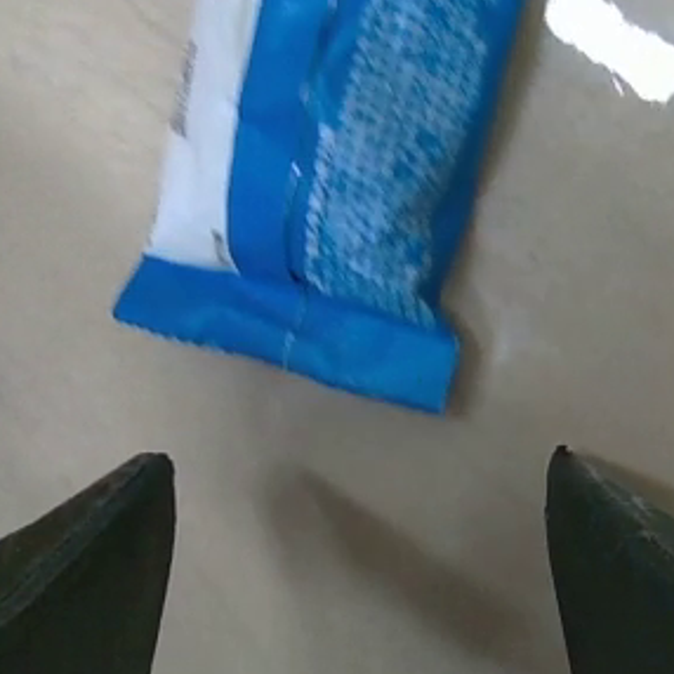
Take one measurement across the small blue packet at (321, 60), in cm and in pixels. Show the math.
Physical span ≈ 5.0 cm
Edges: (192, 35), (497, 95)
Span in the image = sqrt((497 - 192)^2 + (95 - 35)^2) = 311 px
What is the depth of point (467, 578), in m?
0.164
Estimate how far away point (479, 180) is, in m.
0.152
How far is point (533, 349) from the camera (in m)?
0.154
